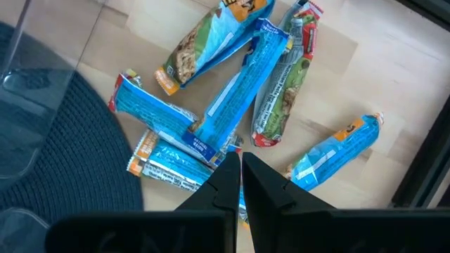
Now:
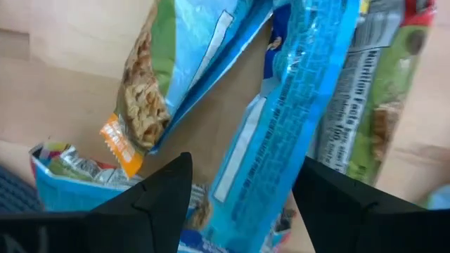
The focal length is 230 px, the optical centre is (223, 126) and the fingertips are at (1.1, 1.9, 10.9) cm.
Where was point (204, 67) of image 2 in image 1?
[216, 53]
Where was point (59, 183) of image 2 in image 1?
[134, 88]
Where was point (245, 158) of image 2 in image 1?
[227, 96]
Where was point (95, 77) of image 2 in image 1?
[155, 45]
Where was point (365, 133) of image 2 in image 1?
[281, 100]
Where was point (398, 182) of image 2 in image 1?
[297, 138]
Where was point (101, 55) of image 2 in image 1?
[162, 35]
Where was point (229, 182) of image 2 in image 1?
[216, 107]
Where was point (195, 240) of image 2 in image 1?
[190, 139]
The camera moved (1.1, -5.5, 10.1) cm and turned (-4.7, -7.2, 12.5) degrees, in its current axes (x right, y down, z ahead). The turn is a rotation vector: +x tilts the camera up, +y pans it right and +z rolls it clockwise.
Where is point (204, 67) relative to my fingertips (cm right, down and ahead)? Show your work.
Match in image 1: (216, 53)
Lens distortion: small
With the camera's turn undone = (216, 53) rotated by (4.7, 7.2, -12.5) degrees = (227, 32)
Disparity in y = 32 - 67 = -35 px
Pixels from centre = 32 - 126 = -94 px
Depth = (focal length * move down - pixels from centre * move ahead) / disparity = (230 * (-5.5) - (-94) * 10.1) / (-35) = (-1265 - (-949.4)) / (-35) = -315.6 / (-35) = 9.0 cm
Right of the camera = (x - centre x) * depth / focal length = (204 - 223) * 9.0 / 230 = -0.7 cm
Down from the camera = (y - centre y) * depth / focal length = (67 - 126) * 9.0 / 230 = -2.3 cm
Offset = (right, down, depth) - fingertips = (-0.7, -2.3, 9.0) - (1.1, 1.9, 10.9) = (-1.8, -4.2, -1.9) cm
If I closed now, would that point be between the fingertips? no
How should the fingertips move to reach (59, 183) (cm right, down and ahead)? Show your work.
Match in image 1: (134, 88)
Lens distortion: small
With the camera's turn undone = (134, 88) rotated by (4.7, 7.2, -12.5) degrees = (157, 87)
Disparity in x = 157 - 59 = 98 px
Pixels from centre = 157 - 223 = -66 px
Depth = (focal length * move right - pixels from centre * move ahead) / disparity = (230 * 1.1 - (-66) * 10.1) / 98 = (253 - (-666.6)) / 98 = 919.6 / 98 = 9.4 cm
Right of the camera = (x - centre x) * depth / focal length = (59 - 223) * 9.4 / 230 = -6.7 cm
Down from the camera = (y - centre y) * depth / focal length = (183 - 126) * 9.4 / 230 = 2.3 cm
Offset = (right, down, depth) - fingertips = (-6.7, 2.3, 9.4) - (1.1, 1.9, 10.9) = (-7.8, 0.4, -1.5) cm
If I closed now, would that point be between the fingertips? no
